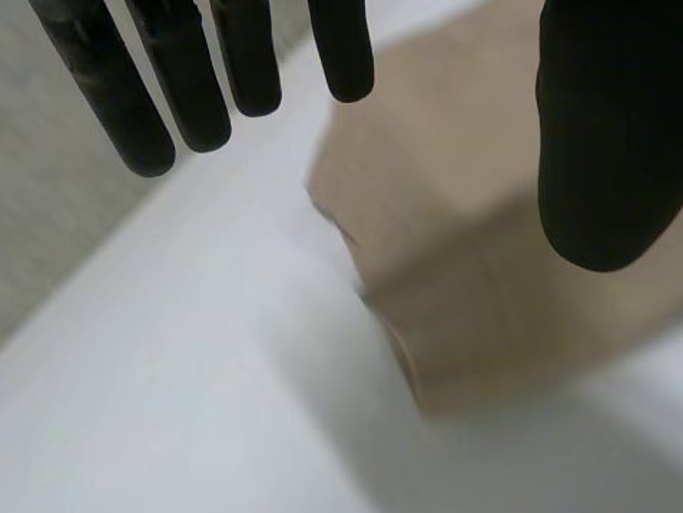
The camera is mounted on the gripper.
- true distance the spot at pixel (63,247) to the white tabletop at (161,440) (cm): 34.4
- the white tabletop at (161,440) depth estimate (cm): 38.0
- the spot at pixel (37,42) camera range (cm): 55.6
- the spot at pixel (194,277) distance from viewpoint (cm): 49.5
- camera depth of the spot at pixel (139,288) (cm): 53.6
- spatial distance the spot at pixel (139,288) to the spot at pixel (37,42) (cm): 27.7
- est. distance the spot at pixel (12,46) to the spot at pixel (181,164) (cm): 20.6
